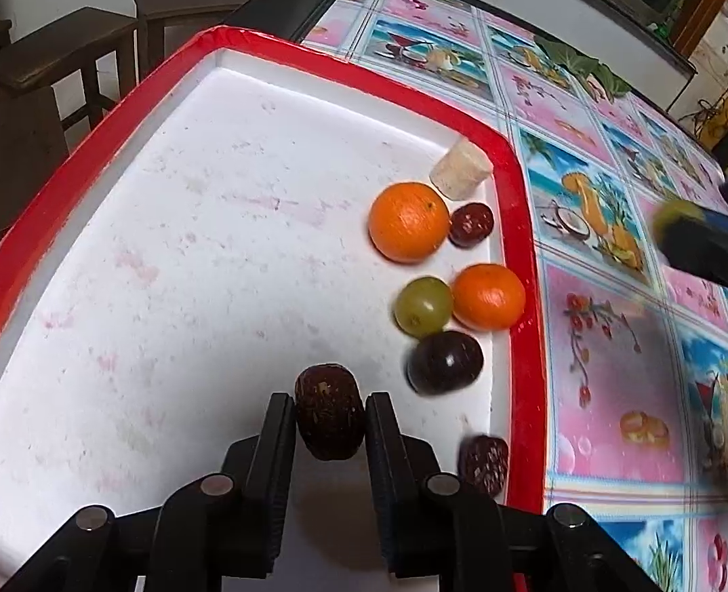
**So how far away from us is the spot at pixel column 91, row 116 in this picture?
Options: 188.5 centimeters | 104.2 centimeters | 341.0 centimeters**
104.2 centimeters

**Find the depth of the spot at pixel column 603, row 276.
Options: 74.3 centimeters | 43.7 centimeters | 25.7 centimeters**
25.7 centimeters

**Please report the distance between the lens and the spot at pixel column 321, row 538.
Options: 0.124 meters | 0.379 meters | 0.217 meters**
0.124 meters

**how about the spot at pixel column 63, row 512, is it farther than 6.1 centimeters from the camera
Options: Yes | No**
Yes

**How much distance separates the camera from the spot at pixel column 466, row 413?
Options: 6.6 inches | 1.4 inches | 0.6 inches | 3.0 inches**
6.6 inches

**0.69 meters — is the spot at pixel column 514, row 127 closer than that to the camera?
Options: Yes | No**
Yes

